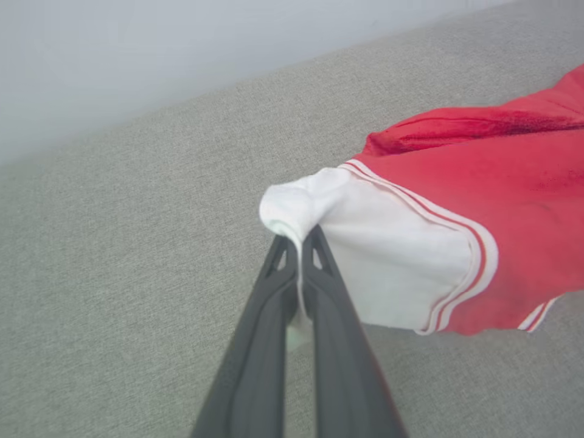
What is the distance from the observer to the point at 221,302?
219 millimetres

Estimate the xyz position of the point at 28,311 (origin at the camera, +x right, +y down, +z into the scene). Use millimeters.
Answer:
(-207, 73, 239)

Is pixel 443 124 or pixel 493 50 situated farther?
pixel 493 50

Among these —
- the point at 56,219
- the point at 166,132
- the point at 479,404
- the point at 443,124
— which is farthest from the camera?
the point at 166,132

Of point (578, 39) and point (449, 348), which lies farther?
point (578, 39)

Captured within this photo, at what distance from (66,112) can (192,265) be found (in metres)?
0.426

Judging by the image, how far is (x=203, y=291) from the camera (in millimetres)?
224

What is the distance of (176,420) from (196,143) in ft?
0.767

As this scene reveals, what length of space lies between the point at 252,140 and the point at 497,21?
36.0 centimetres

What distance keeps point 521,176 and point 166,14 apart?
479 millimetres

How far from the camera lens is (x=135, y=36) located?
1.385 ft

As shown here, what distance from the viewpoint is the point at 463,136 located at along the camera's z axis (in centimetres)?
22.5

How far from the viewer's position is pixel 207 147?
298 mm

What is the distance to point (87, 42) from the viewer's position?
408 millimetres

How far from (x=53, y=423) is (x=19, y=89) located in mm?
460

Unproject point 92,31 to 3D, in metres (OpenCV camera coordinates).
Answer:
(-0.272, -0.256, 0.399)

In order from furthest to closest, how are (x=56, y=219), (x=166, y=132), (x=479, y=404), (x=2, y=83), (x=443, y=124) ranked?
(x=2, y=83)
(x=166, y=132)
(x=56, y=219)
(x=443, y=124)
(x=479, y=404)

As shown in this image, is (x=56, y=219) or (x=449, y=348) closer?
(x=449, y=348)

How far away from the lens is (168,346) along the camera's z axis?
0.211 metres

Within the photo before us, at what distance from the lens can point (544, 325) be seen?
7.35 inches

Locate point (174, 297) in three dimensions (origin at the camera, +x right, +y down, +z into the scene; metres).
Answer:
(-0.087, 0.057, 0.226)

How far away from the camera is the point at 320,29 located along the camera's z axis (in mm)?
506

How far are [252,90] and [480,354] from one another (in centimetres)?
32.7
